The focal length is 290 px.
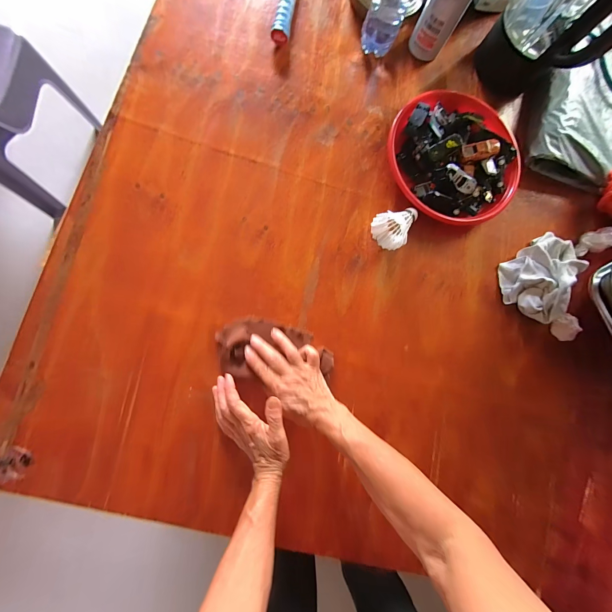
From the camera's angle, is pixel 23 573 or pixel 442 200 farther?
pixel 23 573

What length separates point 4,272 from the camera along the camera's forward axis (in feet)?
3.29

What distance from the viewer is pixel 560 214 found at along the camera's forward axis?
0.57 meters

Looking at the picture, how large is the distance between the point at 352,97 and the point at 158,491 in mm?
739

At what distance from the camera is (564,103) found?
54.9cm

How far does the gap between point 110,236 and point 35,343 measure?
18.9 cm

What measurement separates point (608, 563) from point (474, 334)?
0.46 meters

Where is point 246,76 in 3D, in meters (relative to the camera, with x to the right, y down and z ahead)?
(-0.106, -0.409, 0.518)

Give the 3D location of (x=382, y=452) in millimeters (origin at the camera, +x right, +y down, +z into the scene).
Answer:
(91, 173, 343)

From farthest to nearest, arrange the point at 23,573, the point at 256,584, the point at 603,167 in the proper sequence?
1. the point at 23,573
2. the point at 603,167
3. the point at 256,584

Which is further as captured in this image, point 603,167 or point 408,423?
point 603,167

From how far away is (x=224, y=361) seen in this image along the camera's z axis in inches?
17.68

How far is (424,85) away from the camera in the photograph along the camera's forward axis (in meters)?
0.56

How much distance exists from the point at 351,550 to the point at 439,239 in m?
0.54

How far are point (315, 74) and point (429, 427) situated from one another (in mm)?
665

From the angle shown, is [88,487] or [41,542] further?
[41,542]

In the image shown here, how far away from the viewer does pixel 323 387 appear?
439mm

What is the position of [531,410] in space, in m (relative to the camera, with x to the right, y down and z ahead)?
(0.403, 0.187, 0.519)

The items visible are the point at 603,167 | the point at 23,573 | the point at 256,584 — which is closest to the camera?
the point at 256,584

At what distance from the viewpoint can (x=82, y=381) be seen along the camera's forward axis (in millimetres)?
429

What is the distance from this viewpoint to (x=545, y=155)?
538 mm

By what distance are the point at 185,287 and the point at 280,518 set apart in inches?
15.30

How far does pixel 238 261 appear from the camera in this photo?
1.571 feet
